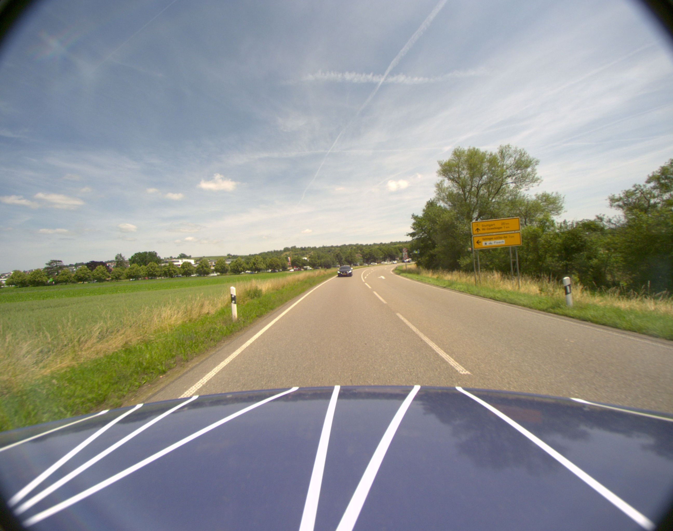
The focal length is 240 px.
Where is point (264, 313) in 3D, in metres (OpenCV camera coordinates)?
(-2.57, 1.57, 8.26)

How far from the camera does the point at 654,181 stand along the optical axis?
11805 mm

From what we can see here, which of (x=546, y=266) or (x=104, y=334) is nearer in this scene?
(x=104, y=334)

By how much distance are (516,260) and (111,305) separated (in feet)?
93.3

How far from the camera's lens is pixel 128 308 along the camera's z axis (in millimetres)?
11478

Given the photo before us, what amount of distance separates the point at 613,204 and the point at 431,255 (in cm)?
2926

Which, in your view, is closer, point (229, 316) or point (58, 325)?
point (229, 316)

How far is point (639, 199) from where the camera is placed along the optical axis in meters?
13.5

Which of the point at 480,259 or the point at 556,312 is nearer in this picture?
the point at 556,312

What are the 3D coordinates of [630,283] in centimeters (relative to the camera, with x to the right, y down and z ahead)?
(1577, 83, 1271)

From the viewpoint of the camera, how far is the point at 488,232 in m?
13.0

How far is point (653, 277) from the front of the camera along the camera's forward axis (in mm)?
11423

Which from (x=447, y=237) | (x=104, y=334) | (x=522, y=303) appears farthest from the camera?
(x=447, y=237)

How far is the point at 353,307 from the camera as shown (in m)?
9.25

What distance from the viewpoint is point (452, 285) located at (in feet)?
45.9

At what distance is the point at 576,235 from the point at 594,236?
202 centimetres

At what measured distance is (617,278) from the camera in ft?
43.5

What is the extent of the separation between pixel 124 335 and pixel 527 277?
2326cm

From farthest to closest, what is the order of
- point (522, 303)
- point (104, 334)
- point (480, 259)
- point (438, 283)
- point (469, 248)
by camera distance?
point (469, 248), point (480, 259), point (438, 283), point (522, 303), point (104, 334)

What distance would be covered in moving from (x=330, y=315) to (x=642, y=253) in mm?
15407

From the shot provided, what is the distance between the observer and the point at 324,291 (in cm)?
1496

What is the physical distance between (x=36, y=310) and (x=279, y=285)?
45.2 ft

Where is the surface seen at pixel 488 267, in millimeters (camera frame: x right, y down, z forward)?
(14909, -65, 23353)
